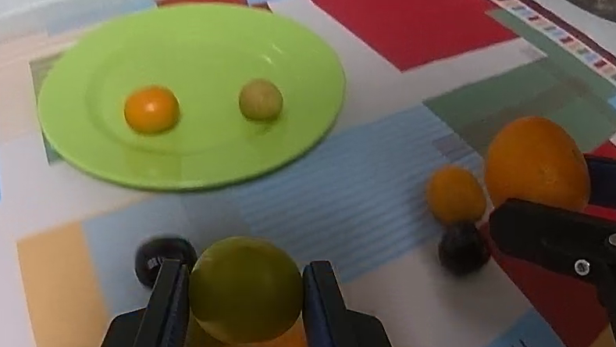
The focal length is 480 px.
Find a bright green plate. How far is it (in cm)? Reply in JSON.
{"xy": [201, 50], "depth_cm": 38.1}
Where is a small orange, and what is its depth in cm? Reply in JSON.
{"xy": [534, 159], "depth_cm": 13.0}
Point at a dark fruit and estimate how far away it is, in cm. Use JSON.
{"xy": [461, 251], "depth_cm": 22.2}
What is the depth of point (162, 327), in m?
0.094
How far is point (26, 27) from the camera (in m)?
0.389
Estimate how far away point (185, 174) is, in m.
0.269
